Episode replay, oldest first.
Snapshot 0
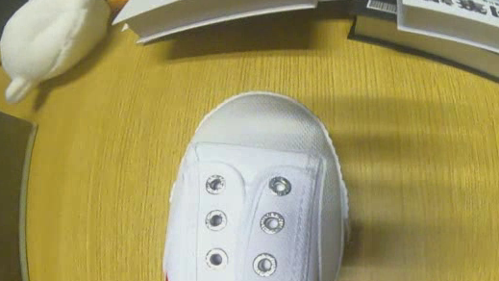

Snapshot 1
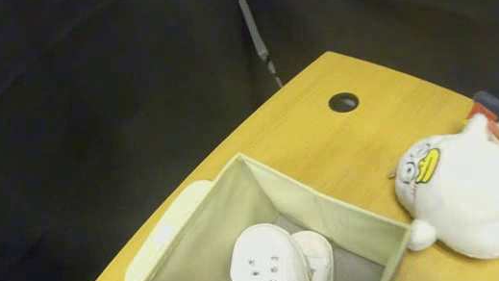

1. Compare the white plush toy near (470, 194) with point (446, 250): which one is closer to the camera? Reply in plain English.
The white plush toy near (470, 194) is nearer.
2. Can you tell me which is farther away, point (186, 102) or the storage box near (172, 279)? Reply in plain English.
point (186, 102)
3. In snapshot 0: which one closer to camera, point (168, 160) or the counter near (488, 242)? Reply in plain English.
The counter near (488, 242), I think.
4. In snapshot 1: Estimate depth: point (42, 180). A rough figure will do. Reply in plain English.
The depth is 0.77m.
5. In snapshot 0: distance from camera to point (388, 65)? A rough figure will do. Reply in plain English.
The camera is 0.26m from point (388, 65).
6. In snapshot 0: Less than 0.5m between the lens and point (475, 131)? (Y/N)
Y
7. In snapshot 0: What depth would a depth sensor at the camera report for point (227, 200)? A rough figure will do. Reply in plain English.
It's 0.13m away.
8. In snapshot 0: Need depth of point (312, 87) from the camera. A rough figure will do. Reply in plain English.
Looks like 0.27m.
